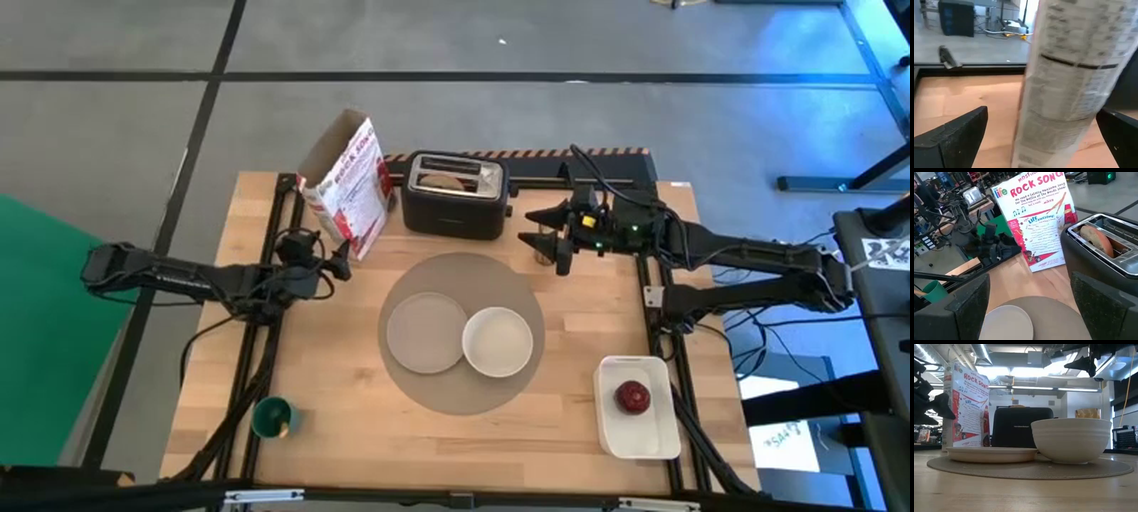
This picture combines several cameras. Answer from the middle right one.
> So which is further, the point at (1112, 198) or the point at (1004, 192)?
The point at (1112, 198).
> Give me the depth of the point at (1125, 309).
Approximately 2.5 in.
> Please give distance of the point at (1041, 273) from the point at (1125, 309).
Approximately 19.2 in.
> how about the point at (1077, 264), is it farther than 18 in from the camera
No.
> Guess how far the point at (1058, 306) is from the lens.
Approximately 16.7 in.
> So how far away from us is the point at (1041, 273) in this picture?
Approximately 21.6 in.
> What is the distance between the camera and the point at (914, 306)?
Approximately 24.7 in.
